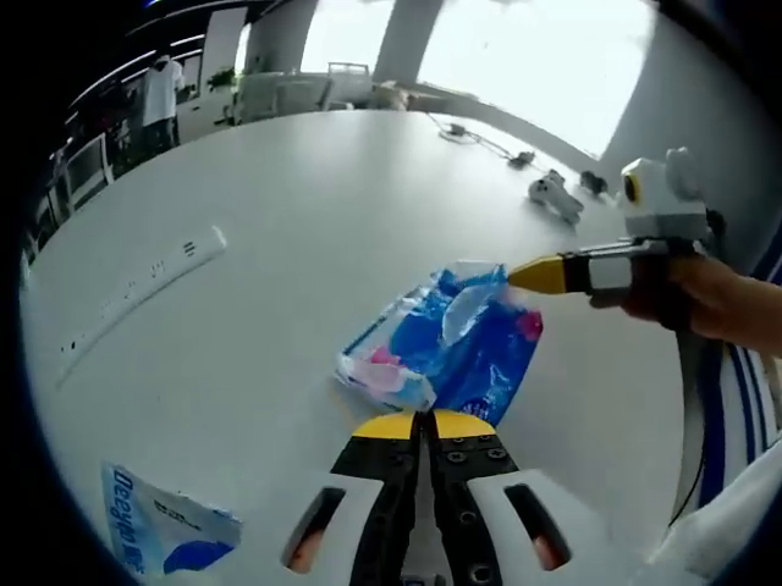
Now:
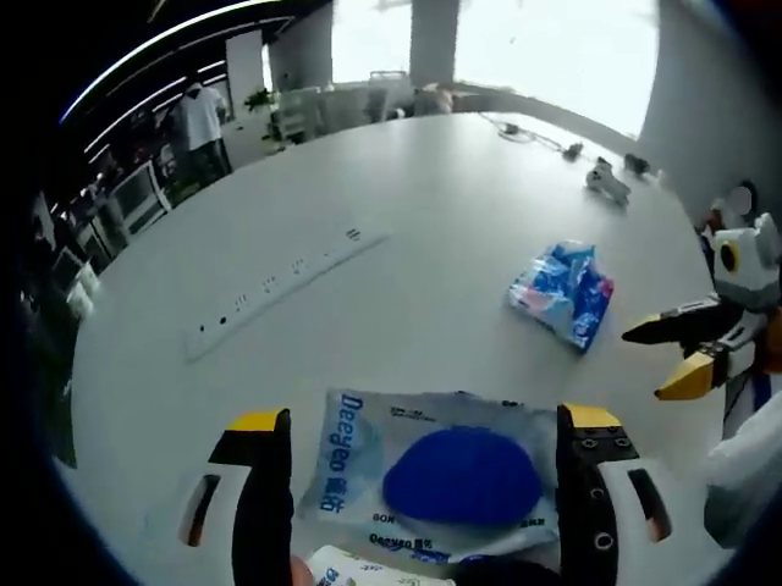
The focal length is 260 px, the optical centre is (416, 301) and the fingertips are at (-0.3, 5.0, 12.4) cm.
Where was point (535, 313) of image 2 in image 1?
[378, 395]
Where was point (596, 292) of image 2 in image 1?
[512, 335]
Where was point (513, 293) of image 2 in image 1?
[344, 364]
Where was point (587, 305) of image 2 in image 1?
[486, 366]
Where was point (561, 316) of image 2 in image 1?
[414, 402]
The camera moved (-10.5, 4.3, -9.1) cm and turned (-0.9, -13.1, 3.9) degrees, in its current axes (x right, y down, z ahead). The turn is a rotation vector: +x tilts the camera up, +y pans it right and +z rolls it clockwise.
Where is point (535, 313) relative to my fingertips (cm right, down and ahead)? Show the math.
In image 1: (378, 395)
Lens distortion: too large to triangulate
Estimated depth ~ 23.2 cm
Right of the camera ~ 11.5 cm
Down from the camera ~ 1.2 cm
Offset = (right, down, depth) - fingertips = (11.5, 1.2, 23.2) - (-0.3, 5.0, 12.4) = (11.8, -3.8, 10.8) cm
Between the fingers? no
